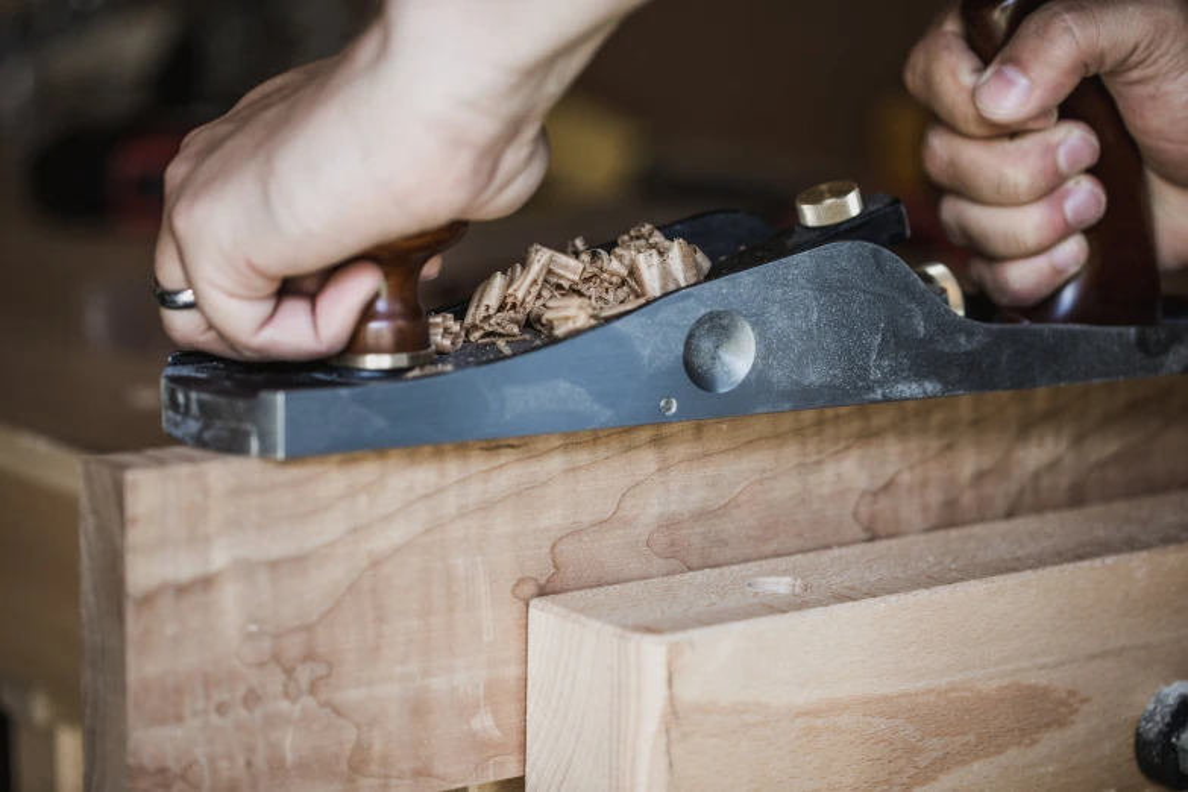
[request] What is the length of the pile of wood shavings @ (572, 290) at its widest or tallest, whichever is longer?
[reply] Best guess, 9.0 centimeters.
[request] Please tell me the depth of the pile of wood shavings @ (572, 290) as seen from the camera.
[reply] About 63.1 centimeters from the camera.
